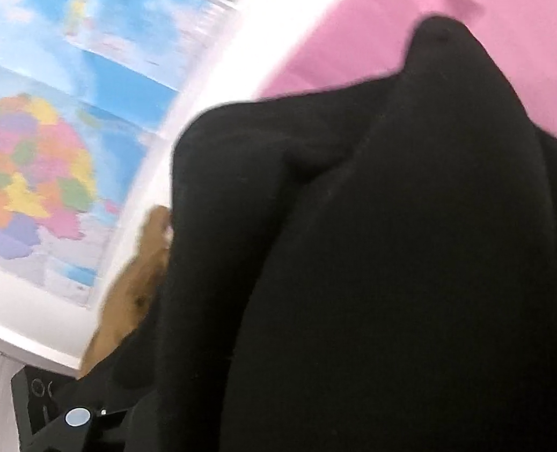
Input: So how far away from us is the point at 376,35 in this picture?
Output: 30.9cm
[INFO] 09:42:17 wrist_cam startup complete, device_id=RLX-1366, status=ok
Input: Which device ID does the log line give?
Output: RLX-1366
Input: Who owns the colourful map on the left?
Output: The photo doesn't show who owns the map, so I can't tell.
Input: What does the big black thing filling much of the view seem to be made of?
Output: It seems to be made of soft fabric.
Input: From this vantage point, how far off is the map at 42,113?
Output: 39.7cm
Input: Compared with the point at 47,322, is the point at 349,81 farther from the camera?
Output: no
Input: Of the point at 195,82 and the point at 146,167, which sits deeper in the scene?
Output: the point at 146,167
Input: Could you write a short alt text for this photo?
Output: A large piece of black fabric fills much of the view, with a colourful map at the left and a pink surface behind.
